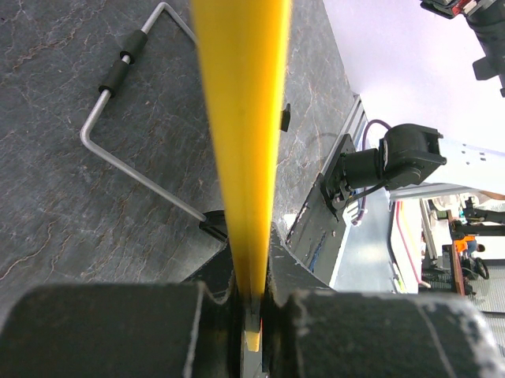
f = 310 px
**Current distance from fingertips to the yellow strip at <242, 35>?**
Around 12 cm

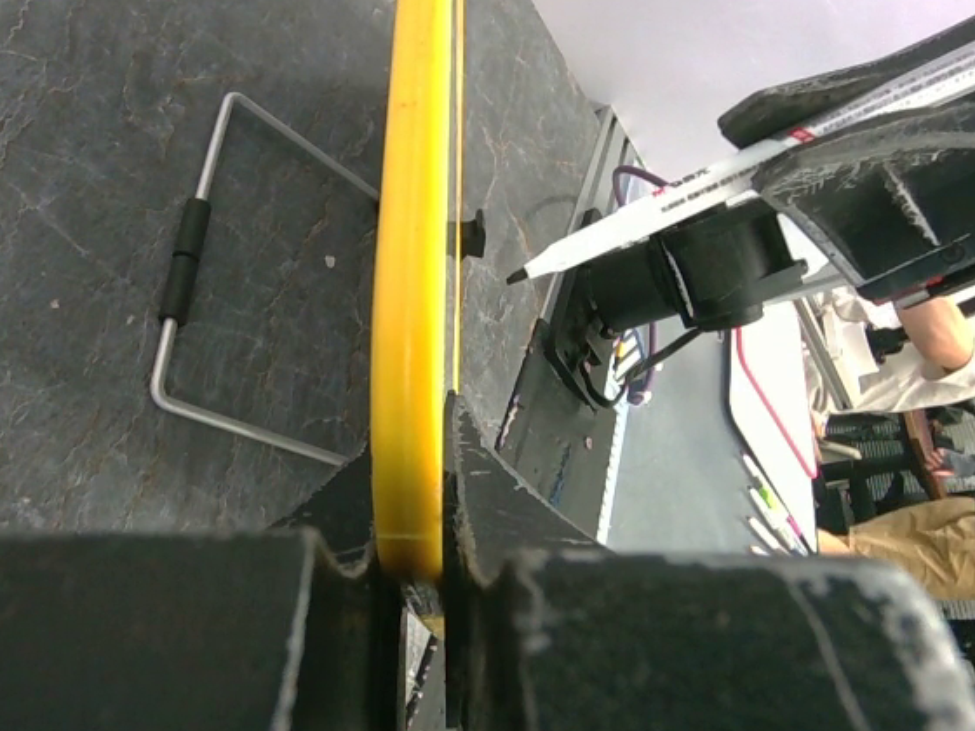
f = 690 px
**Current distance from fingertips to the marker at <944, 79>?**
Around 15 cm

